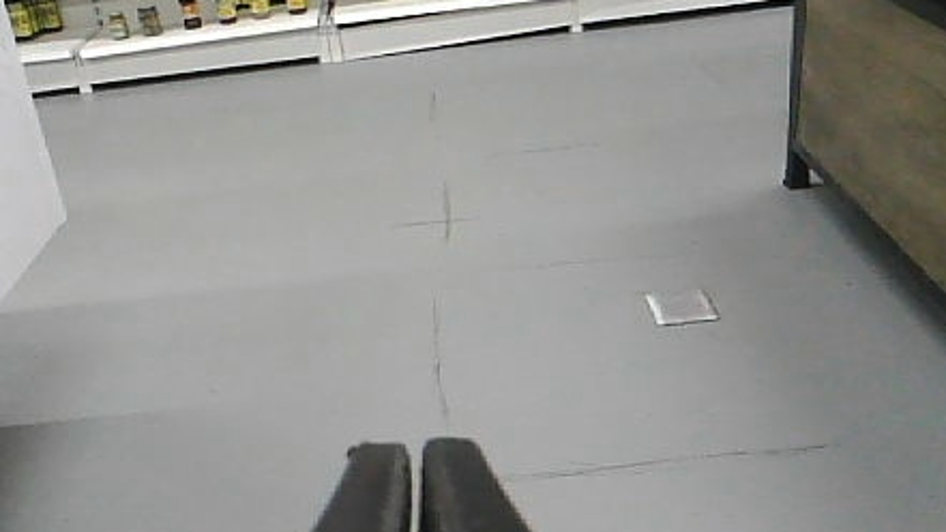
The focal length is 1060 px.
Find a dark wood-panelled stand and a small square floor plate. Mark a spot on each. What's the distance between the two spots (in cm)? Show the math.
Dark wood-panelled stand: pixel (942, 108), depth ~ 164.8 cm
Small square floor plate: pixel (691, 305), depth ~ 202.1 cm
Difference in the image plane ~ 43.0 cm
Depth difference = 202.1 - 164.8 = 37.3 cm
Straight-line distance = sqrt(difference in the image plane**2 + depth difference**2) = sqrt(43.0**2 + 37.3**2) = 56.9 cm
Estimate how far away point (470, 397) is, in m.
1.834
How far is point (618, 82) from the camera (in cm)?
329.3
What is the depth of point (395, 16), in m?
3.883
